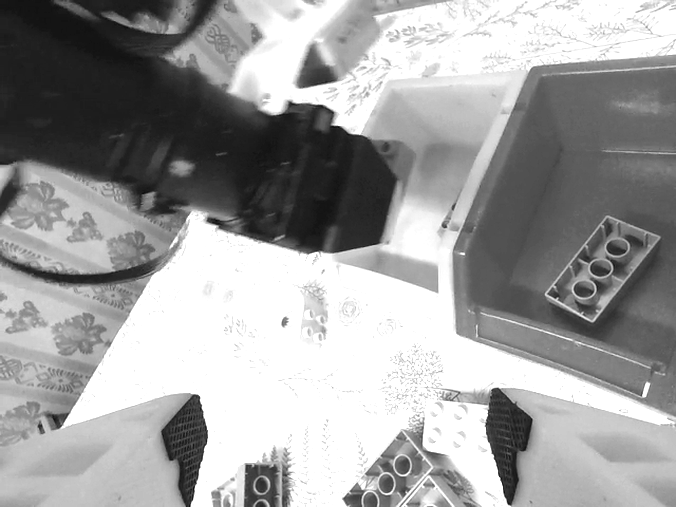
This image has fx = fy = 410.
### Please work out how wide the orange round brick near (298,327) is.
2.0 in.

